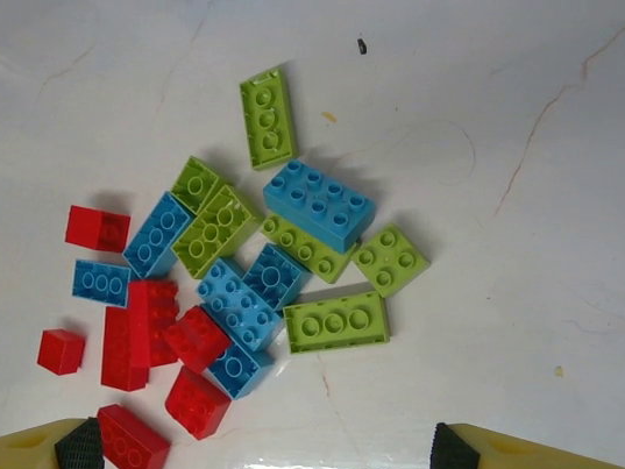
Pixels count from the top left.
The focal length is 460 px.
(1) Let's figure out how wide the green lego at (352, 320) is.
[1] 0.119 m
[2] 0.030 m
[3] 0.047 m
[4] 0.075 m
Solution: 2
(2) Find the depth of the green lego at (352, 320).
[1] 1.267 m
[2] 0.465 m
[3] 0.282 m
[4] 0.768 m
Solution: 3
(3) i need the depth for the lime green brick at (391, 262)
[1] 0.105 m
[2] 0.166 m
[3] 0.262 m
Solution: 3
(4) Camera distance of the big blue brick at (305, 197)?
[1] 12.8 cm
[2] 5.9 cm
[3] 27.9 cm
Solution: 3
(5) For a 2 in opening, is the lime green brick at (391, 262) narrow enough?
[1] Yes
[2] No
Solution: 1
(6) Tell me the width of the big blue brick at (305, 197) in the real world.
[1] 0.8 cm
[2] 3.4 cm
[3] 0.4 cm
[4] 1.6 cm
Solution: 2
